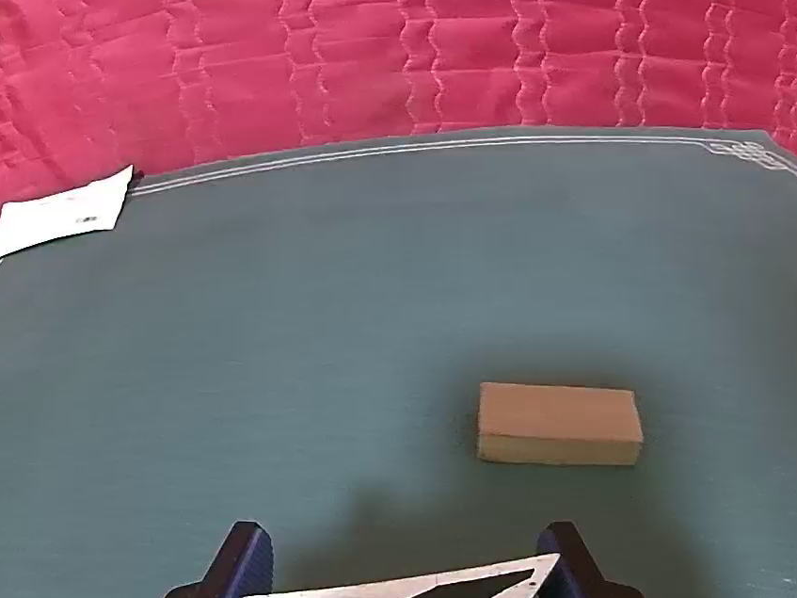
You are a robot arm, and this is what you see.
If I tell a helper to swap the small pale wooden block seen at x=590, y=427 with the white paper slip, in which direction would they carry the small pale wooden block seen at x=590, y=427 across the image, right or left?
left
Would taping a card over the right half of the image leave the white paper slip mostly uncovered?
yes
Which is safer from a crop that removes the bottom part of the photo, the white paper slip or the small pale wooden block seen at x=590, y=427?
the white paper slip
Would the white paper slip lead if the white paper slip and the small pale wooden block seen at x=590, y=427 got reeled in toward the camera together?
no
If I tell someone to run a cable straight from the camera to one object, which needs less cable, the white paper slip or the small pale wooden block seen at x=590, y=427?
the small pale wooden block
